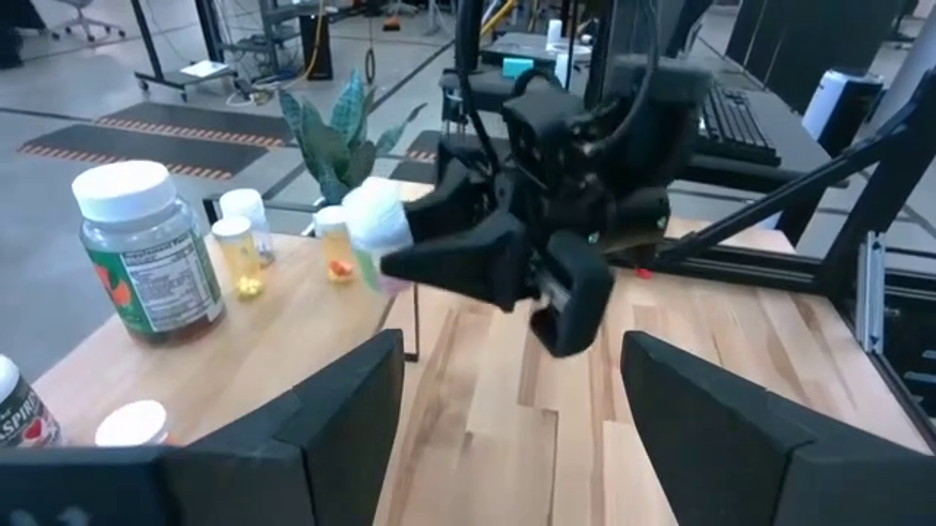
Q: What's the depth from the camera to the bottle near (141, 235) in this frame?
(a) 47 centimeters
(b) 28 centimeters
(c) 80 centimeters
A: b
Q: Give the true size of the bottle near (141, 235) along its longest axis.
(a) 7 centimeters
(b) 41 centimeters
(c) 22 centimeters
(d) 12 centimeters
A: d
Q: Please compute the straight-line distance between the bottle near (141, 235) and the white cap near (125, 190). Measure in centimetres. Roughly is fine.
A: 3 centimeters
